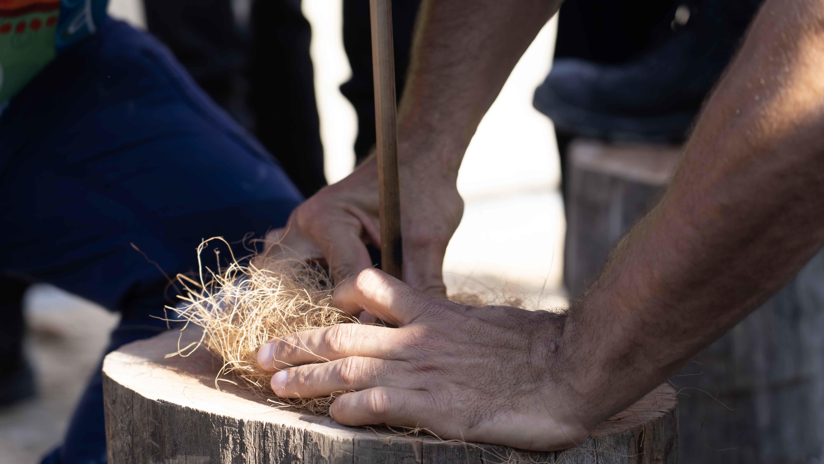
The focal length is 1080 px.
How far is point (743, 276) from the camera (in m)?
0.44
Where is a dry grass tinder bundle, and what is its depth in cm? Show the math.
Pixel: (266, 314)
Endpoints: (167, 306), (521, 304)
Apparent span = sqrt((521 - 167)**2 + (306 - 304)**2) = 354 px
Physical span ~ 19.0 cm
Depth = focal length * physical span / apparent span = 1080 * 19.0 / 354 = 58.0 cm
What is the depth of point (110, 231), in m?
0.69
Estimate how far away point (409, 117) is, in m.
0.66
